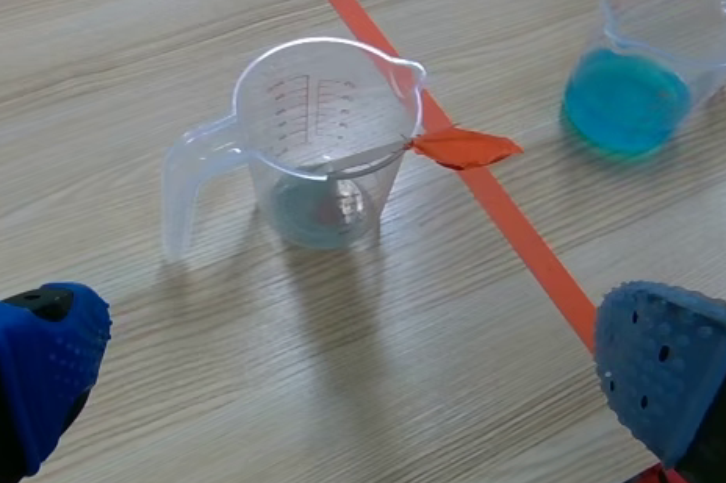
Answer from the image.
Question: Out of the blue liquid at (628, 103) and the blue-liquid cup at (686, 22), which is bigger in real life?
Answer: blue-liquid cup

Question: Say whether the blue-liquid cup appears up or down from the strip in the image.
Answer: up

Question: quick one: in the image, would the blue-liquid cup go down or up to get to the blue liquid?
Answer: down

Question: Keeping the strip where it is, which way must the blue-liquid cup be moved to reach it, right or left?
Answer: left

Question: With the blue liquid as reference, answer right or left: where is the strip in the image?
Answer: left

